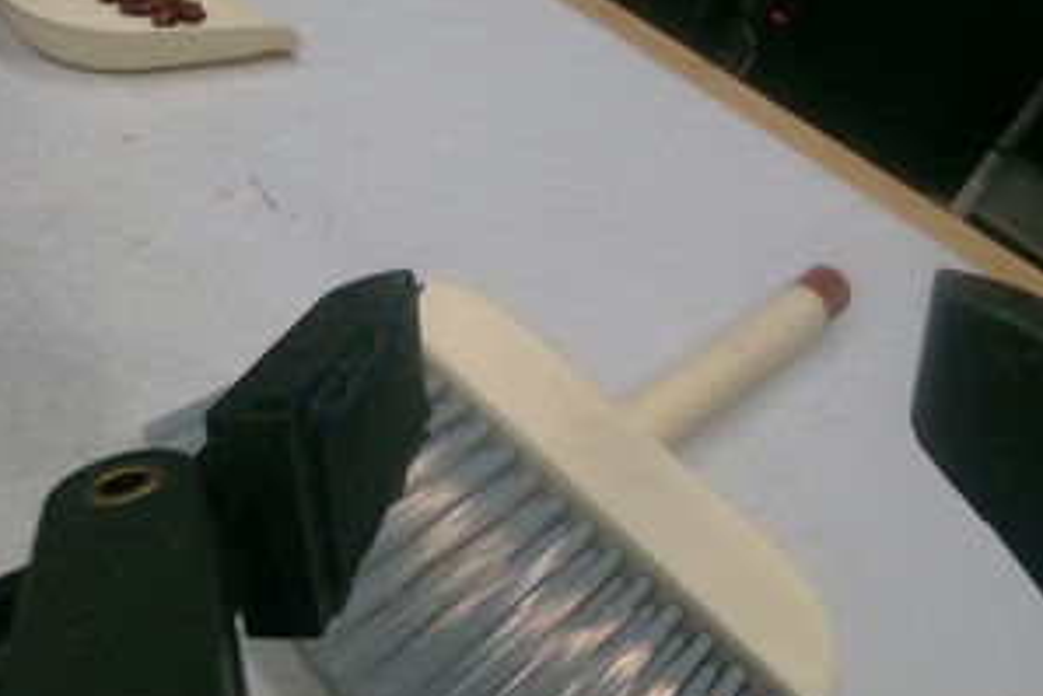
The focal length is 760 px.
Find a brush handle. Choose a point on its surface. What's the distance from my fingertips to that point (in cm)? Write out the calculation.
Where the fingertips would meet: pixel (671, 341), depth ≈ 11.2 cm
Brush handle: pixel (698, 389), depth ≈ 23.9 cm
Ahead = object depth − fingertip depth = 23.9 − 11.2 = 12.7 cm
Right of the fingertips ≈ 1.8 cm
Down from the fingertips ≈ 2.3 cm
Straight-line distance = √(ahead² + right² + down²) = √(12.7² + 1.8² + 2.3²) = 13.0 cm
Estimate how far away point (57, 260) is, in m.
0.224
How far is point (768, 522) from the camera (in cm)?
23.3
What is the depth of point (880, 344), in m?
0.327
